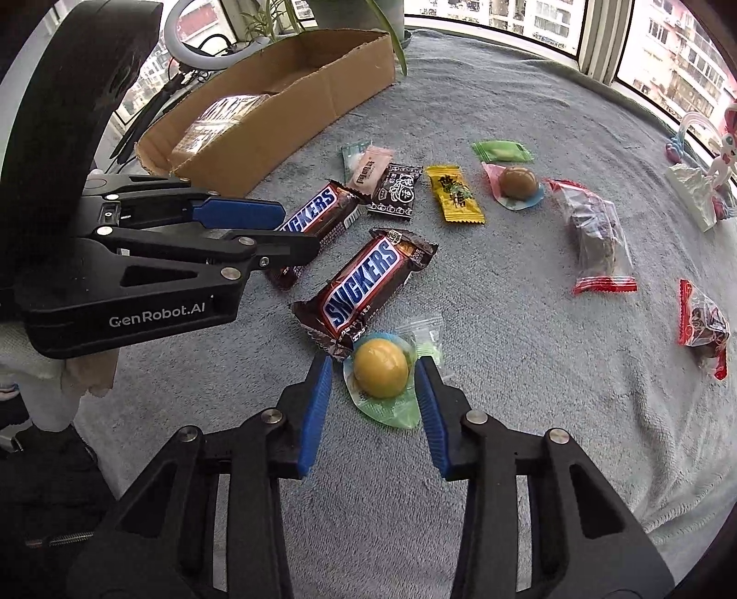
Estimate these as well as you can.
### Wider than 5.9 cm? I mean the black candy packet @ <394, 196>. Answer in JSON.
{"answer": false}

